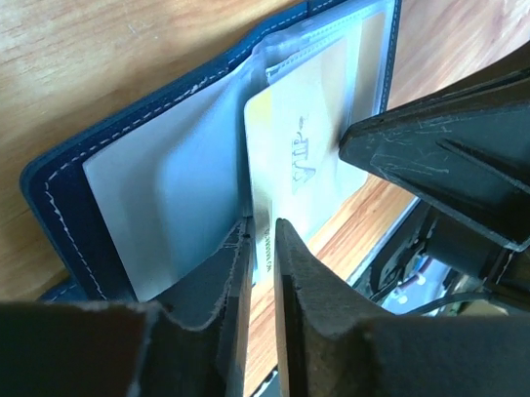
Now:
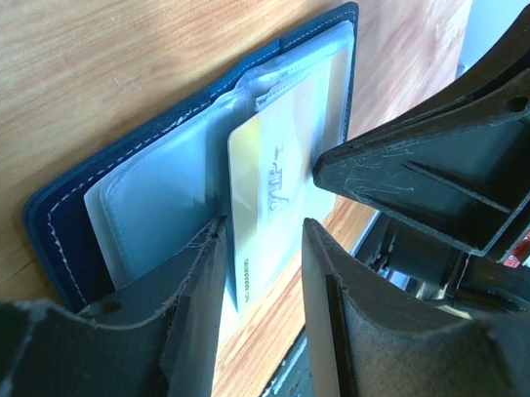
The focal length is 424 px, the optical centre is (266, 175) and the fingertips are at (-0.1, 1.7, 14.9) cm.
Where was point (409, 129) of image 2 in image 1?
[449, 104]
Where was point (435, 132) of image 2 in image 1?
[478, 109]
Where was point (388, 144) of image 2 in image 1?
[423, 120]
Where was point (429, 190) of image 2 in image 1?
[467, 174]
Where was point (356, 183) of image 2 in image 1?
[384, 160]
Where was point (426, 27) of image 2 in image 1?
[491, 0]
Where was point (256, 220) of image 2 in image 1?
[278, 190]
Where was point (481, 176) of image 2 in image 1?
out of view
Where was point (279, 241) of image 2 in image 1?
[306, 211]
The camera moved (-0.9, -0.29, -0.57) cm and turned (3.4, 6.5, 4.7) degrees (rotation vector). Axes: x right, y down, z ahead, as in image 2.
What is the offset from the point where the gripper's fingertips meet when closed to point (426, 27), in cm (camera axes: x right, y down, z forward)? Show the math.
Match in image 1: (491, 0)
Lens distortion: small, but the shift is too small to rely on once the turn is undone
Depth by eye ≈ 33.7 cm
Right of the camera ≈ 12.8 cm
Down from the camera ≈ -11.9 cm
From the fingertips = (right, down, depth) - fingertips = (12.8, -11.9, 33.7) - (-0.1, 1.7, 14.9) = (12.9, -13.6, 18.8) cm
Would the fingertips close on that exact spot? no
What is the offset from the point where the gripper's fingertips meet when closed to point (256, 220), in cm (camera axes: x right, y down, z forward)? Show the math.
Match in image 1: (278, 190)
Lens distortion: small
Corrected for the turn = (278, 190) rotated by (-3.4, -6.5, -4.7) degrees = (232, 216)
Disparity in x = 232 - 256 = -24 px
Pixels from centre = 232 - 266 = -34 px
Depth = (focal length * move right - pixels from centre * move ahead) / disparity = (424 * (-0.9) - (-34) * (-0.57)) / (-24) = (-381.6 - 19.38) / (-24) = -400.98 / (-24) = 16.7 cm
Right of the camera = (x - centre x) * depth / focal length = (256 - 266) * 16.7 / 424 = -0.4 cm
Down from the camera = (y - centre y) * depth / focal length = (220 - 175) * 16.7 / 424 = 1.8 cm
From the fingertips = (right, down, depth) - fingertips = (-0.4, 1.8, 16.7) - (-0.1, 1.7, 14.9) = (-0.3, 0.1, 1.8) cm
Would the fingertips close on that exact spot? maybe
